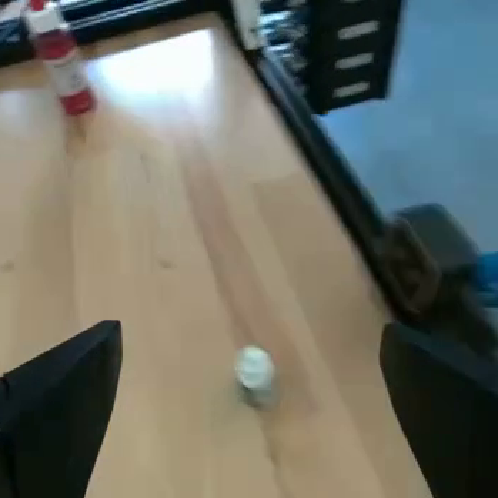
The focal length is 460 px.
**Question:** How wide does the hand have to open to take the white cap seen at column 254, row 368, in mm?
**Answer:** 18 mm.

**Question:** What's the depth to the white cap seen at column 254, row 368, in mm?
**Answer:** 228 mm.

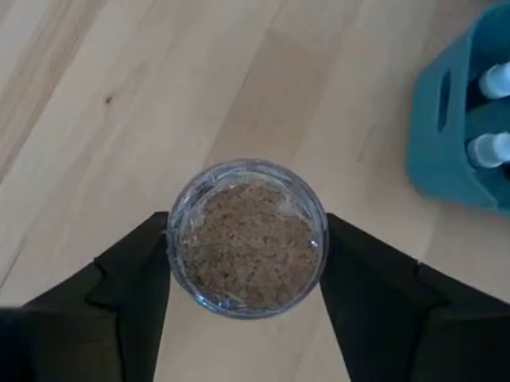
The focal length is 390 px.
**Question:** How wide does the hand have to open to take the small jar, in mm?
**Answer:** 37 mm.

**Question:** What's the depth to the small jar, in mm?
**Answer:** 86 mm.

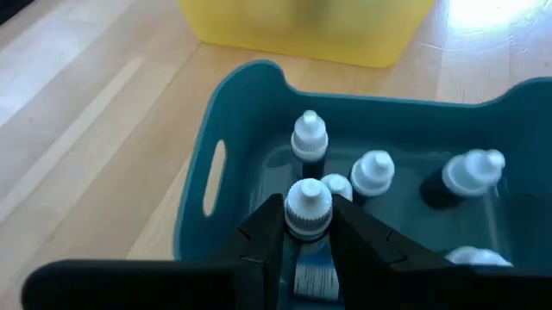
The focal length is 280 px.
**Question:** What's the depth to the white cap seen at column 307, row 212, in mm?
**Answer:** 86 mm.

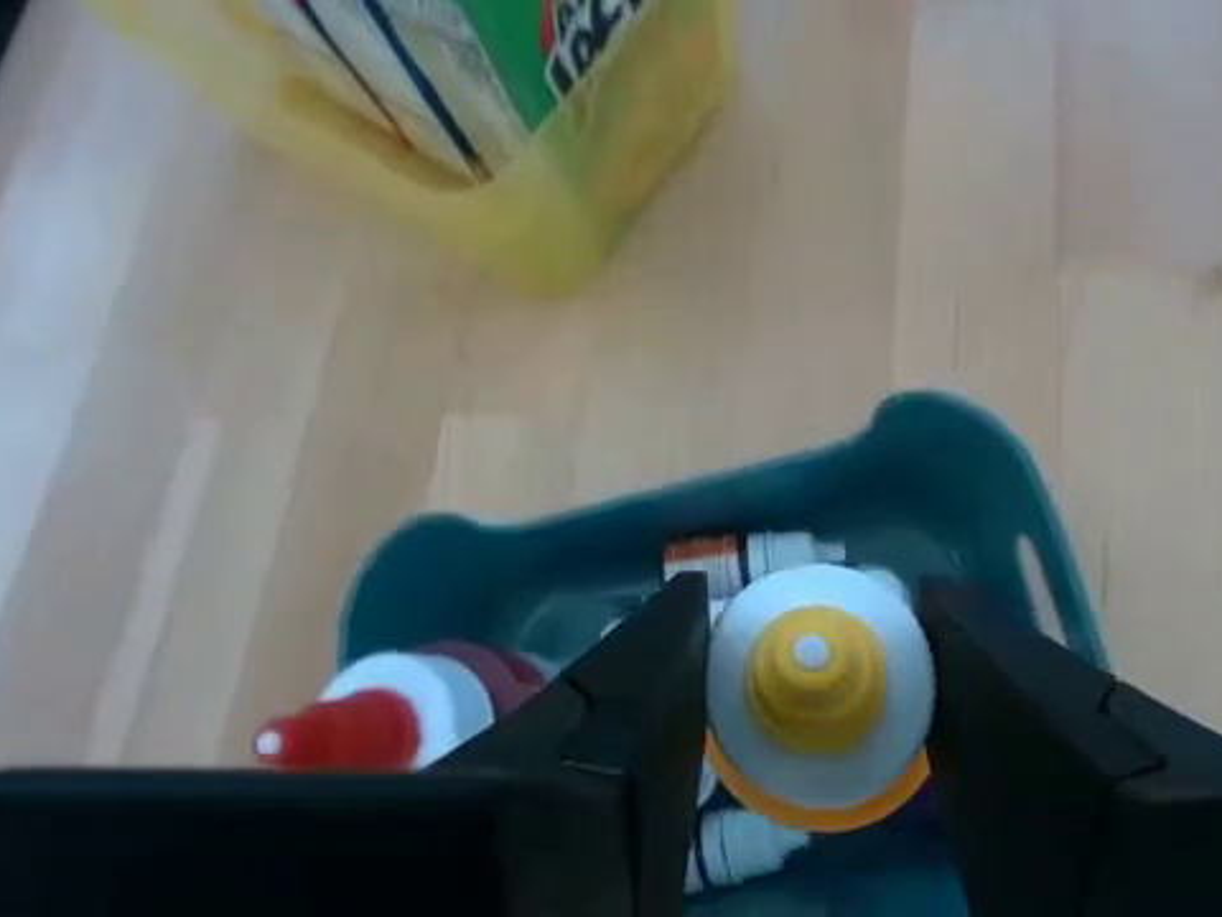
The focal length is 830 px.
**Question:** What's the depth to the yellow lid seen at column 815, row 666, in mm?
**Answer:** 86 mm.

